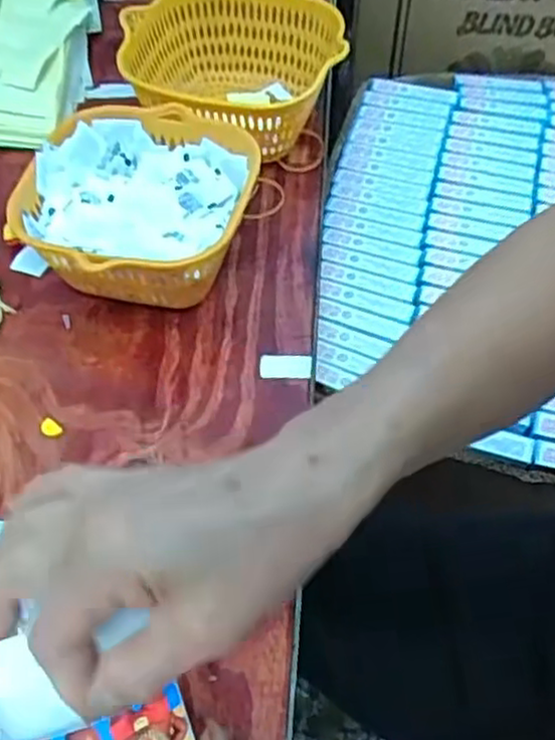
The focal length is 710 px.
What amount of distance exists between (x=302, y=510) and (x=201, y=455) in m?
0.18

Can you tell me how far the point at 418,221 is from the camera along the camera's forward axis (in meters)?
0.68

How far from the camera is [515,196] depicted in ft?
2.29

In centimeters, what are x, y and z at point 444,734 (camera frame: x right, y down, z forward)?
(11.5, 25.1, 45.3)

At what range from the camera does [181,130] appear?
50.2 cm

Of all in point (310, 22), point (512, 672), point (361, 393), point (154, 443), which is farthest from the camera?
point (310, 22)

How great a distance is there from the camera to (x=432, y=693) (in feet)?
1.52

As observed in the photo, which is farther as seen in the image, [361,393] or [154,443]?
[154,443]

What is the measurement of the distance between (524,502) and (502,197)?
1.051 feet

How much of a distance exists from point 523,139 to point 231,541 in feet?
2.13

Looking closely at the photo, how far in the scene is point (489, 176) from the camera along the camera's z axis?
2.344 feet

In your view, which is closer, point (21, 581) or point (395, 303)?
point (21, 581)

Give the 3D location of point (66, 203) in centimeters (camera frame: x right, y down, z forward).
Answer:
(-13.3, -10.1, 47.4)

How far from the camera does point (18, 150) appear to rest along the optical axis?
56.8 centimetres

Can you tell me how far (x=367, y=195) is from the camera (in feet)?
2.31

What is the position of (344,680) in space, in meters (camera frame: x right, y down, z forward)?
(0.047, 0.219, 0.470)

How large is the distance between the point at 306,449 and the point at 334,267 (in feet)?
1.35

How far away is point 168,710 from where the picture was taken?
0.24 metres

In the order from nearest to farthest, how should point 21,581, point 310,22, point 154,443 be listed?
1. point 21,581
2. point 154,443
3. point 310,22

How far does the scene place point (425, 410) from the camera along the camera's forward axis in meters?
0.27

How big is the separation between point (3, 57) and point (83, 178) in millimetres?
191

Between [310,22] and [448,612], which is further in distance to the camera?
[310,22]

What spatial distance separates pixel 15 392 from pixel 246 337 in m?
0.14
